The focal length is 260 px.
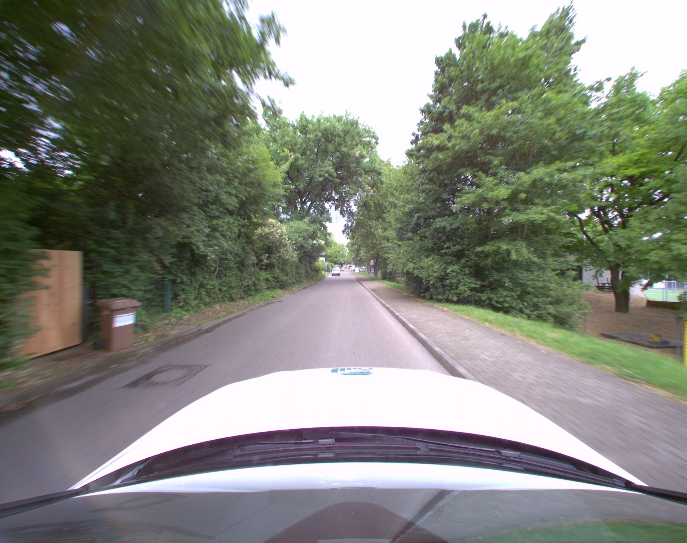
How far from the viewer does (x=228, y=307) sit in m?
9.53

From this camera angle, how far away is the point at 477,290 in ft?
36.1

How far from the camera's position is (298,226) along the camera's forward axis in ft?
66.8

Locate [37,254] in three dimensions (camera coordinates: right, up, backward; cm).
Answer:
(-465, 23, -384)

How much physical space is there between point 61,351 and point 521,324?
9321 mm

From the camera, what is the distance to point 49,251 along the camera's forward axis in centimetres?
416

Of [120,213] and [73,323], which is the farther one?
[120,213]

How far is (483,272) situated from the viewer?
1043 centimetres

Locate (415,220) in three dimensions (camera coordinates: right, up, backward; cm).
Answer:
(295, 213, -1133)

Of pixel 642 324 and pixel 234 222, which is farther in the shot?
pixel 642 324

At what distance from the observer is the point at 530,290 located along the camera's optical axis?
9.25 meters

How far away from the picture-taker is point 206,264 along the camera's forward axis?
8219mm

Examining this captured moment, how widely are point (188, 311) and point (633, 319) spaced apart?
941 inches

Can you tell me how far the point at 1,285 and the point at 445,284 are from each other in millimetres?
12449

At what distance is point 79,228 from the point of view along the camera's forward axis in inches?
209

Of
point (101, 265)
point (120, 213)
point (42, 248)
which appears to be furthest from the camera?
point (120, 213)

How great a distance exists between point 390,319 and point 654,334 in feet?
43.1

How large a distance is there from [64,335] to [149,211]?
283 centimetres

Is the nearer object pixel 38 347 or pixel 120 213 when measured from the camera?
pixel 38 347

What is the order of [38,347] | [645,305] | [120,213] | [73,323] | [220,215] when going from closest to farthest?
[38,347] < [73,323] < [120,213] < [220,215] < [645,305]

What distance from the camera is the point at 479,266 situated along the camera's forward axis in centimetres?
1053

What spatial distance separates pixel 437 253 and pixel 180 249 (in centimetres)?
968

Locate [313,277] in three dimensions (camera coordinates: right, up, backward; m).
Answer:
(-4.79, -0.96, -35.04)
